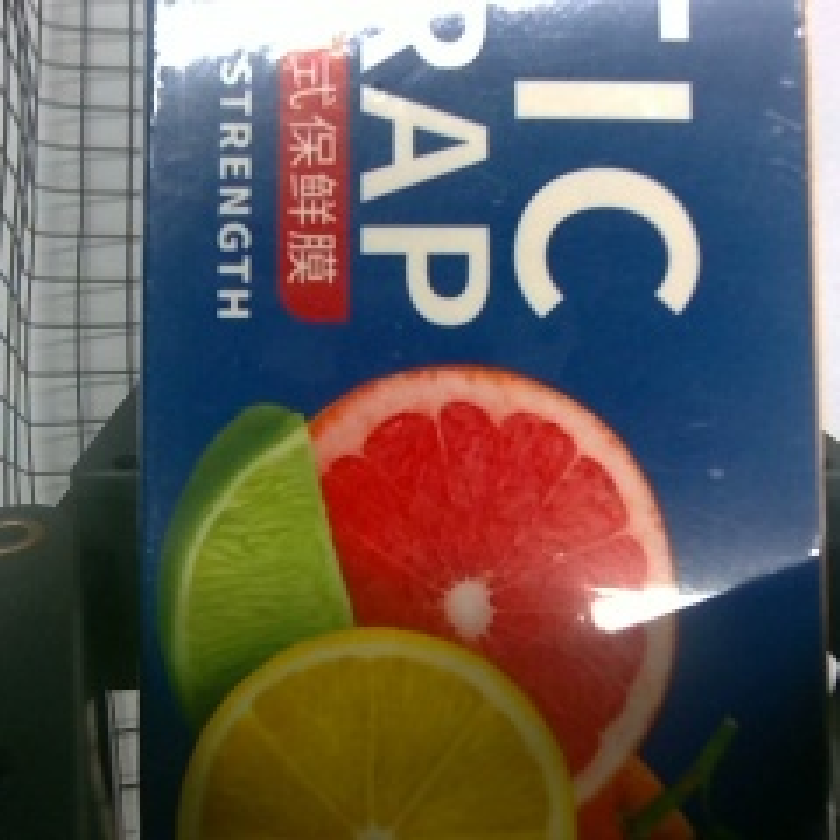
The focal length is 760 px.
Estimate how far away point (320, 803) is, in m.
0.065
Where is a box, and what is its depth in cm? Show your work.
Location: (481, 404)
Endpoints: (145, 418), (813, 418)
Size in pixels = 813 - 145 = 668 px
Actual size ≈ 6.1 cm
Depth = focal length × actual size / size in pixels = 760 × 6.1 / 668 = 6.9 cm
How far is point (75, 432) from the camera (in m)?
0.199
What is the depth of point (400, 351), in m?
0.069
